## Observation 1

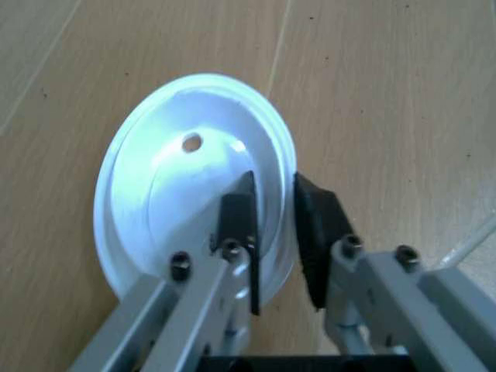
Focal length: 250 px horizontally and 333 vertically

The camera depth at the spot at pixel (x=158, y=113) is 0.14m.
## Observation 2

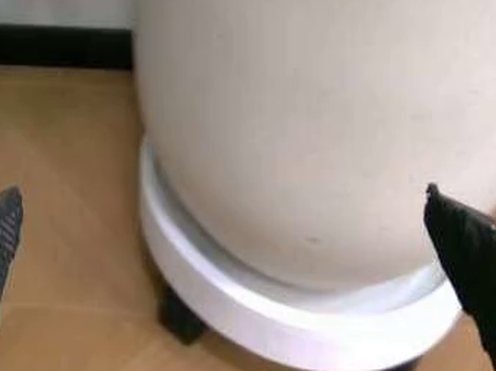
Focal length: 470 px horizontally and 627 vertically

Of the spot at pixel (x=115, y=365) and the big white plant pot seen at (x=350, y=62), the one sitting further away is the spot at pixel (x=115, y=365).
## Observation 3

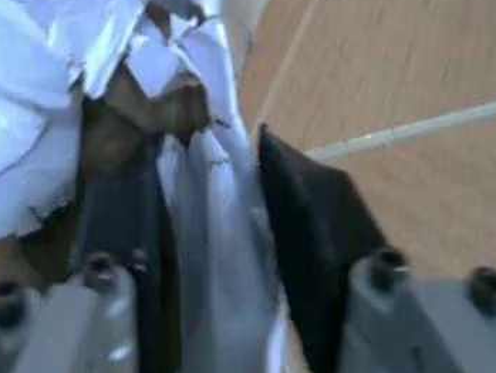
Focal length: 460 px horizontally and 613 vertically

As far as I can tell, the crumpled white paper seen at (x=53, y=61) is 0.12m from the camera.
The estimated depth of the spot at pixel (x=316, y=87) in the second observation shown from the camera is 0.32m.
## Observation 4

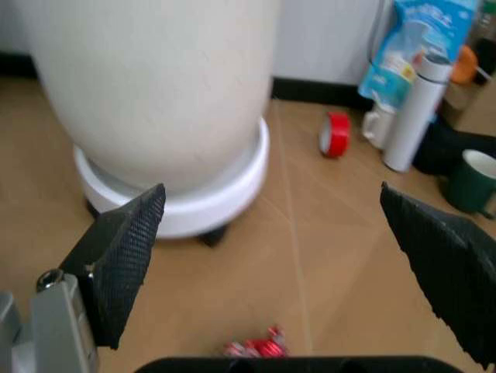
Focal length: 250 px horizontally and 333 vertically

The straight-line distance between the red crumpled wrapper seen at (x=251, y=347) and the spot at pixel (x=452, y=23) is 0.78m.
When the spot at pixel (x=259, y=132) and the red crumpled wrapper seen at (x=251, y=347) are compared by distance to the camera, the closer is the red crumpled wrapper seen at (x=251, y=347).
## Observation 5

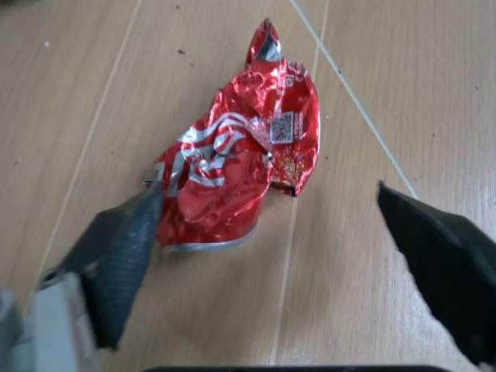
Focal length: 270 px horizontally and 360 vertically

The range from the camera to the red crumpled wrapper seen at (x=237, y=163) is 0.14m.
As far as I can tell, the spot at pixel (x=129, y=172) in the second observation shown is 0.68m from the camera.
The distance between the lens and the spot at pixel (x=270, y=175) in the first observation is 0.14m.
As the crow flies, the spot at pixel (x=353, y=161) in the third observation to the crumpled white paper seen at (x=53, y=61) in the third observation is 0.11m.
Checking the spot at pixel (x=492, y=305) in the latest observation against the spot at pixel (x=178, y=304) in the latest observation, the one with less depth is the spot at pixel (x=492, y=305) in the latest observation.
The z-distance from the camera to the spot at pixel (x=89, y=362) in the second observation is 0.48m.
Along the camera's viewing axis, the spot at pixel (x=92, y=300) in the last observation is 0.07m out.
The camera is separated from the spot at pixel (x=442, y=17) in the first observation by 0.17m.
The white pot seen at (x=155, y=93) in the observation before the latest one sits 0.30m from the camera.
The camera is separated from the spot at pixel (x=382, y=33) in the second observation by 0.30m.
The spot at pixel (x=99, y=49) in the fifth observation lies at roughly 0.19m from the camera.
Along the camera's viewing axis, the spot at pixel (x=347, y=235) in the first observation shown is 0.09m out.
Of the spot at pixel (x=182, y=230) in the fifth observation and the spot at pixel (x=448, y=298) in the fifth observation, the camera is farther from the spot at pixel (x=182, y=230) in the fifth observation.
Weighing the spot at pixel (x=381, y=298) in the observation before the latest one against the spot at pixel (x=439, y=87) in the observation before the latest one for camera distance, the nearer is the spot at pixel (x=381, y=298) in the observation before the latest one.
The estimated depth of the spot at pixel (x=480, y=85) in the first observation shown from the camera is 0.15m.
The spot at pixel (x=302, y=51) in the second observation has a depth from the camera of 0.32m.
